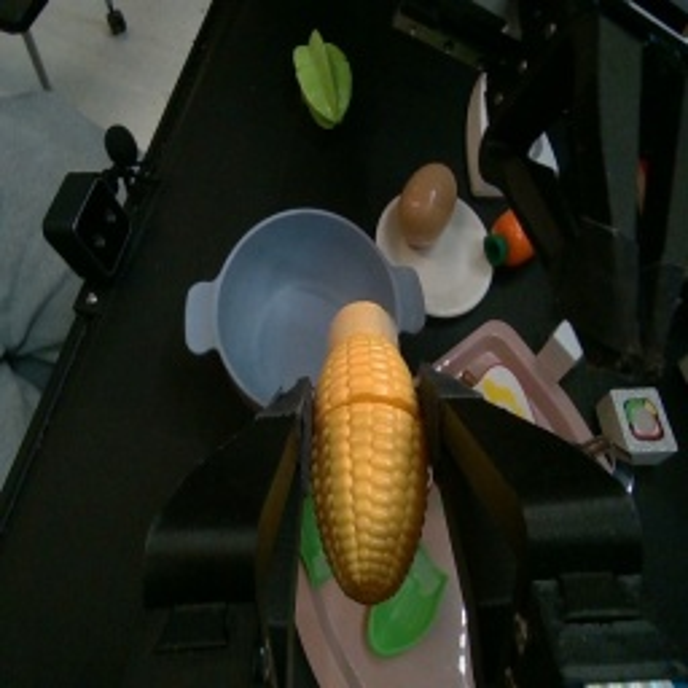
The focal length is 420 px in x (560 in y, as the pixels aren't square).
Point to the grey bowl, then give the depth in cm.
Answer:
(305,302), 34.6 cm

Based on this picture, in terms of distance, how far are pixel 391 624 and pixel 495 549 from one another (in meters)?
0.179

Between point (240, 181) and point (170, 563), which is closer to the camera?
point (170, 563)

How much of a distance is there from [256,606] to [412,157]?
42.6 centimetres

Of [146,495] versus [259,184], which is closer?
[146,495]

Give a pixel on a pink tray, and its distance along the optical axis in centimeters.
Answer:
[528, 366], 33.7 centimeters

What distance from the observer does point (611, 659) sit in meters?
0.064

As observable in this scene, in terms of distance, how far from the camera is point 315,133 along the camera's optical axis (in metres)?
0.453

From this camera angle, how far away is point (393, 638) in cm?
26.0

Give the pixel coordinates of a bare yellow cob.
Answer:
(366,452)

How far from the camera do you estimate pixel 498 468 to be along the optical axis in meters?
0.083

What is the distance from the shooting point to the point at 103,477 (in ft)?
0.974

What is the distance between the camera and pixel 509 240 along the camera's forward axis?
37.9 cm

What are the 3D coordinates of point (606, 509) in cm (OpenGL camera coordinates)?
(4.6, -2.1, -7.3)

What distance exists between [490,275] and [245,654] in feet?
1.191

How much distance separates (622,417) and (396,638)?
21.0 centimetres

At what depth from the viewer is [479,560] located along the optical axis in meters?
0.107

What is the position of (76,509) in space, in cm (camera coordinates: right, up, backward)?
(-18.3, -8.4, -28.7)

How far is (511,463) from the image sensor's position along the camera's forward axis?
0.085m

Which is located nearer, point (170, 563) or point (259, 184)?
point (170, 563)
